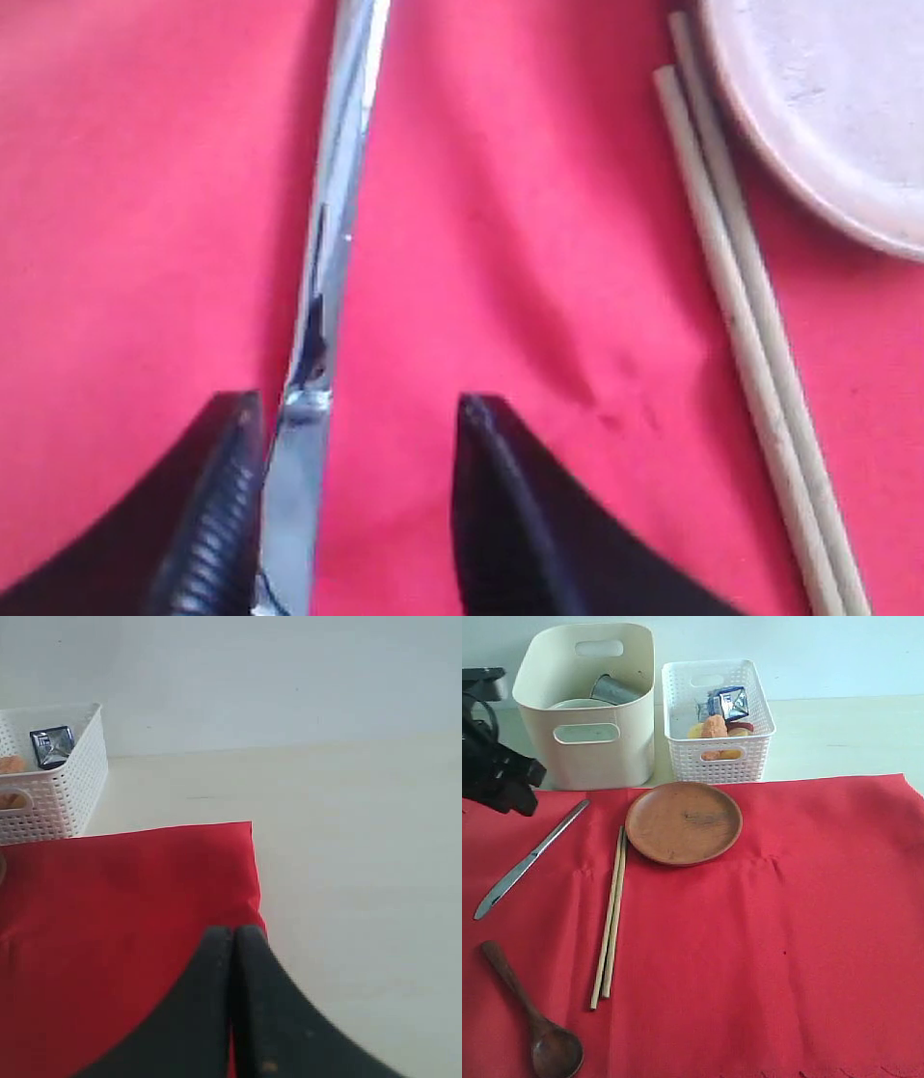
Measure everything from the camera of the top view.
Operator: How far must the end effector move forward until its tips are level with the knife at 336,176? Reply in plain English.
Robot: Only counting the approach direction, the knife at 336,176 is forward of the fingertip plane by 9.1 centimeters.
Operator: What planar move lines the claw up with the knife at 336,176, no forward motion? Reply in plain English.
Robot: In the wrist camera view, aligning the jaws with the knife at 336,176 takes a move of 0.7 centimeters to the left and 1.2 centimeters up.
